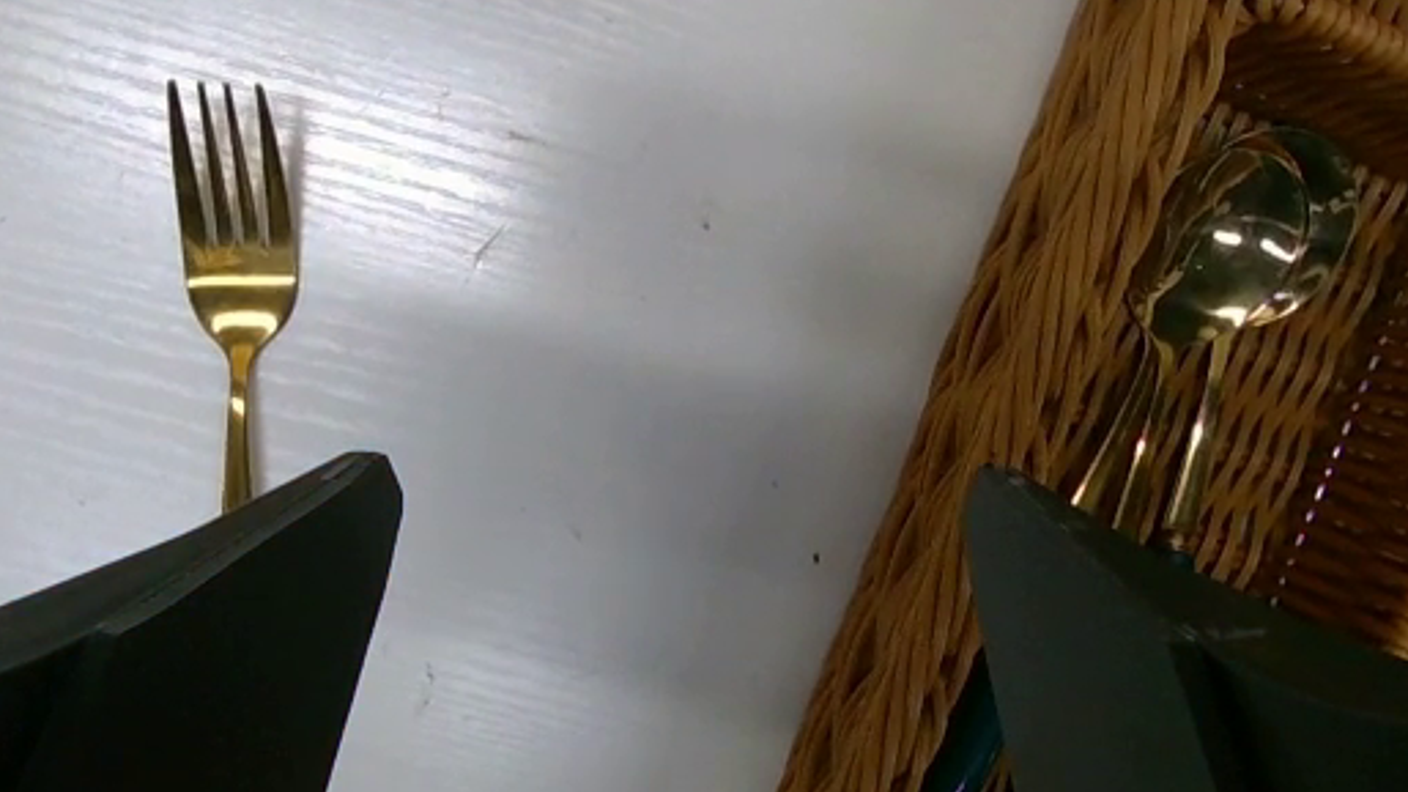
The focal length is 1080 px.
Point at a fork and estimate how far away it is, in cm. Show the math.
Pixel: (242, 258)
Opposite edges: (189, 297), (298, 285)
Apparent size = sqrt((298 - 189)^2 + (297 - 285)^2) = 110 px
Real size ≈ 2.3 cm
Distance = focal length * real size / apparent size = 1080 * 2.3 / 110 = 22.6 cm
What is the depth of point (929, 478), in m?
0.24
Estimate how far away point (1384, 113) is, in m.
0.23
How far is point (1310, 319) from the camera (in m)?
0.26
